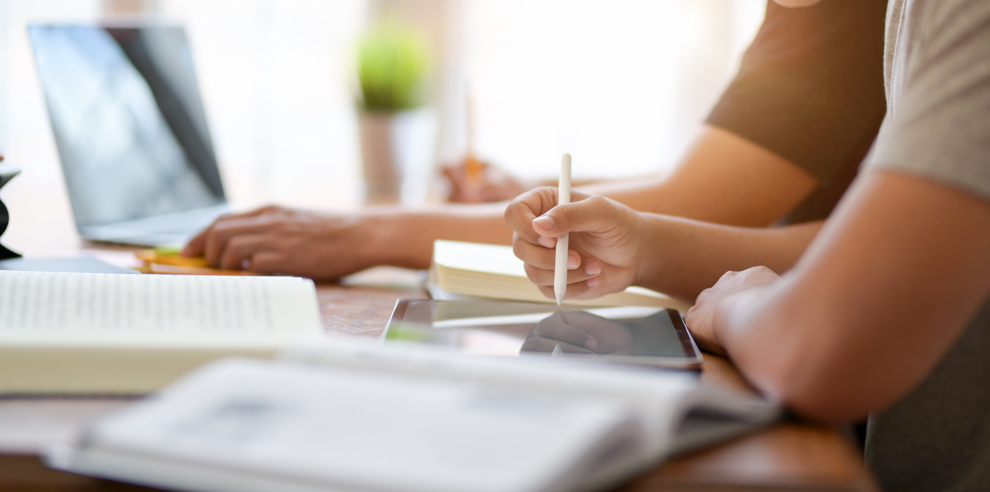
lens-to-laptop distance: 109.7 centimeters.
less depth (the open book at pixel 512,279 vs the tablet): The tablet.
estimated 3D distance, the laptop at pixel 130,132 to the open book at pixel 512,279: 46.9 centimeters.
